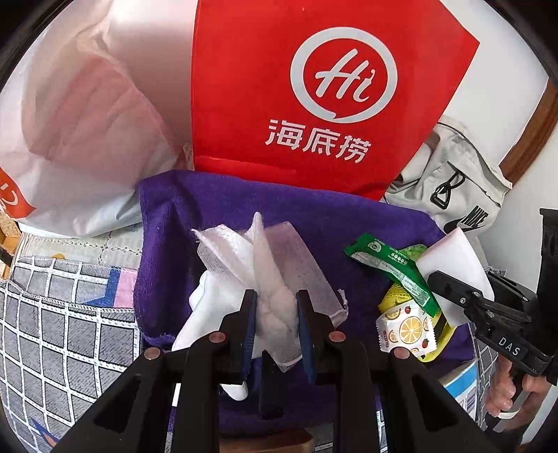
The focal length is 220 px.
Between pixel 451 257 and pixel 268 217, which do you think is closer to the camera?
pixel 451 257

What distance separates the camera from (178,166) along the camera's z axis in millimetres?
195

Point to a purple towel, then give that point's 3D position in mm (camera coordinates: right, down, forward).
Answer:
(209, 206), at (-63, -34, 195)

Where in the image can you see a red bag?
(314,87)

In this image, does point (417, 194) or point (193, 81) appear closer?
point (193, 81)

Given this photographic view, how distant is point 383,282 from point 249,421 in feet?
0.631

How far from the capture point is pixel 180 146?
19.1 centimetres

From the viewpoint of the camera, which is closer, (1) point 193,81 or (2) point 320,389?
(1) point 193,81

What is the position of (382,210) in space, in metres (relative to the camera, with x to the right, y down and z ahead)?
(0.130, -0.038, 0.235)

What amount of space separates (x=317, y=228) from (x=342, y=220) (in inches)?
1.31

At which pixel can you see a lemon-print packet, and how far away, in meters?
(406,329), 0.167 meters

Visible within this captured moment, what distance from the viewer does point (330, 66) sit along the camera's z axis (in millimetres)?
110

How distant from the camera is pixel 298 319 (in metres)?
0.110

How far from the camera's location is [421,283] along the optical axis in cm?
17.0

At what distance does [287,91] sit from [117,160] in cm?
13.7

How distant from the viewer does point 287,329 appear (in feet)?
0.397

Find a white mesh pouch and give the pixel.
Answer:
(275, 265)

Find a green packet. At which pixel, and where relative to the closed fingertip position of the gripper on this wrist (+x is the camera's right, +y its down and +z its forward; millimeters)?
(394, 268), offset (122, -8, 63)

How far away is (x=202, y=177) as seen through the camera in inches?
7.37

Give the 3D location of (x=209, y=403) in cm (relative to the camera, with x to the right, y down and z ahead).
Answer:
(-1.9, 4.6, 4.6)

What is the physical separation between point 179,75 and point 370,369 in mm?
256

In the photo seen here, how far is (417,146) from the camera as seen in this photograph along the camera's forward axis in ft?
0.564
